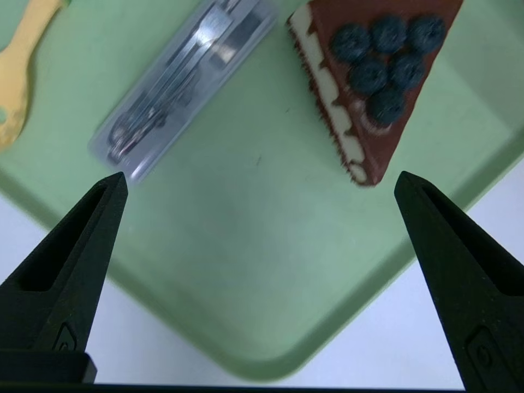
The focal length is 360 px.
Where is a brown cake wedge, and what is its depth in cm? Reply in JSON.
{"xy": [370, 41], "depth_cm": 15.3}
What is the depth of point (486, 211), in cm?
21.9
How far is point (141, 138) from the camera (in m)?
0.20
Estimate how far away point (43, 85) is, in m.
0.20
